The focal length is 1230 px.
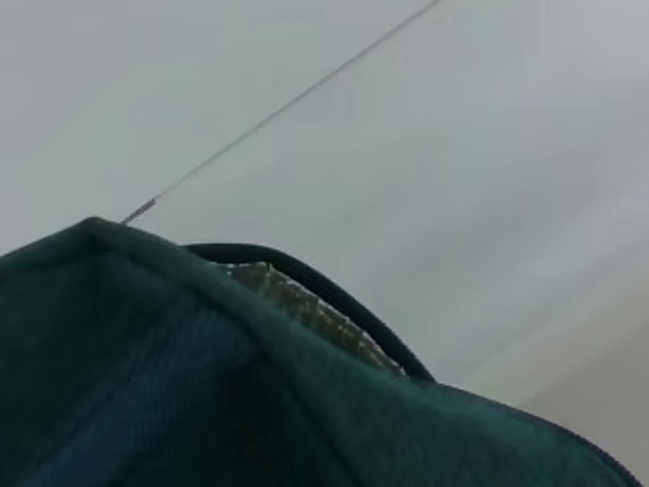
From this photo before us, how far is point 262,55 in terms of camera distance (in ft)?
2.025

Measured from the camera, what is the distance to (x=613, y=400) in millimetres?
1624

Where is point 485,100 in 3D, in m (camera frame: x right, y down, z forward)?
(0.102, -0.091, 0.797)

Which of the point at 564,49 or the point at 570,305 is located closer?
the point at 564,49

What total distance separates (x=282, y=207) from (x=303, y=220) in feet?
0.107

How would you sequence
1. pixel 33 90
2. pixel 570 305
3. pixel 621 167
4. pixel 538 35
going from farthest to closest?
1. pixel 570 305
2. pixel 621 167
3. pixel 538 35
4. pixel 33 90

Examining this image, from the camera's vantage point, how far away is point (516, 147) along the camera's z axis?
0.885m

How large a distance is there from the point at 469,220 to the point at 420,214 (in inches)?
2.89

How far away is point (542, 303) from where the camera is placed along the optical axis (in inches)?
49.52

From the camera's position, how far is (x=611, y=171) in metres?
1.042

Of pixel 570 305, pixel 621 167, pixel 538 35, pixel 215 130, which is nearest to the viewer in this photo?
pixel 215 130

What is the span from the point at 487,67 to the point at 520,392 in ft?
2.776

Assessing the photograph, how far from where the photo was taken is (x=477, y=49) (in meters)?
0.738

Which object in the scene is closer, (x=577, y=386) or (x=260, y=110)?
(x=260, y=110)

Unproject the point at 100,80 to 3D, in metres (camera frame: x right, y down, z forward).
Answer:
(-0.102, -0.074, 0.560)

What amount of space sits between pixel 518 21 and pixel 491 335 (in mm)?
563

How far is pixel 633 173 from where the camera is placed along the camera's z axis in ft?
3.535

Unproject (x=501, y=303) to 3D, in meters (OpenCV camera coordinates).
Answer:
(0.167, 0.057, 1.177)

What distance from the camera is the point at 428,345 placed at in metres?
1.159

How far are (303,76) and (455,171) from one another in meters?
0.238

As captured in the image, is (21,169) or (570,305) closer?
(21,169)

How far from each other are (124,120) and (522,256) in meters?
0.572

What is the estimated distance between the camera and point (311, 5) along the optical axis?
60.6cm
